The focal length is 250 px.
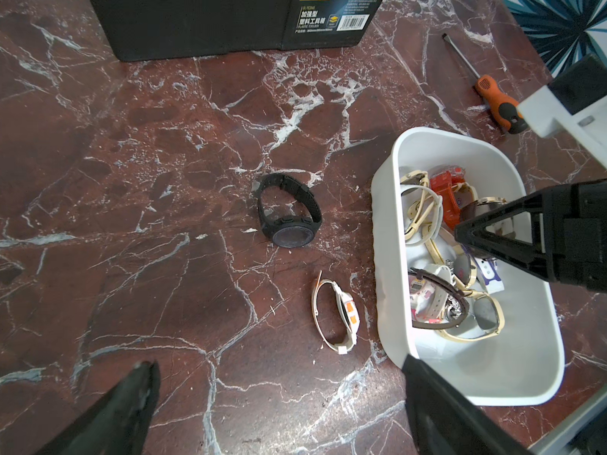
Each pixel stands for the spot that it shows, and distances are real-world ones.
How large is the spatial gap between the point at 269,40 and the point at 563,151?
1.667ft

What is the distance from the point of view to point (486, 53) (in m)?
0.487

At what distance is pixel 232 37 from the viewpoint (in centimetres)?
29.7

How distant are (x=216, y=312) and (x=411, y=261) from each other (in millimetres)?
219

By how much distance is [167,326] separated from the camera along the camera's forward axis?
217 millimetres

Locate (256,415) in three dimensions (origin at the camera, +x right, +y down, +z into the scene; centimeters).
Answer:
(-4.2, 15.5, 22.1)

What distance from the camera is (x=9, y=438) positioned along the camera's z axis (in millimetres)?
167

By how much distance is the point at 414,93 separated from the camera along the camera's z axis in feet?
1.315

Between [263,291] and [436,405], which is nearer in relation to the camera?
[436,405]

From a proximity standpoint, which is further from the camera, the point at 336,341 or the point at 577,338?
the point at 577,338

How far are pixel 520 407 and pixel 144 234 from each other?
435 millimetres

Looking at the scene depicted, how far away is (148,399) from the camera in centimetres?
8.4

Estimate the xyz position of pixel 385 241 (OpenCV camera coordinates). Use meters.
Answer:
(0.081, 0.013, 0.267)

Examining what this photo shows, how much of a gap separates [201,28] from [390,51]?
0.291 m

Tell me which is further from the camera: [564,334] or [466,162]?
[564,334]

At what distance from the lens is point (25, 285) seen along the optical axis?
193 mm

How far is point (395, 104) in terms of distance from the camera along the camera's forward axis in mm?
382
